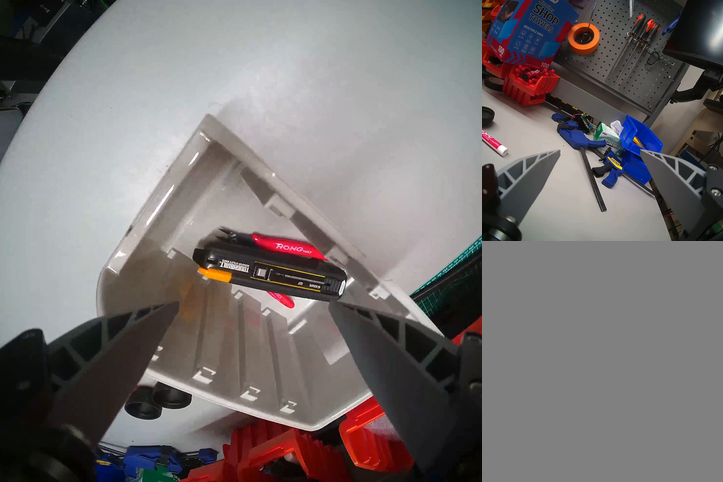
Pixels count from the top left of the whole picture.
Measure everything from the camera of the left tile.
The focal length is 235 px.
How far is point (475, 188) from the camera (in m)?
0.246
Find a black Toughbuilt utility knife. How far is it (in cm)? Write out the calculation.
Location: (270, 275)
Endpoints: (193, 256), (345, 285)
Apparent size = sqrt((345 - 193)^2 + (285 - 256)^2) = 155 px
Actual size: about 16.2 cm
Distance from the camera = focal length * actual size / apparent size = 235 * 16.2 / 155 = 24.6 cm
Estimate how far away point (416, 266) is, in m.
0.286
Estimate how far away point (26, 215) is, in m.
0.212
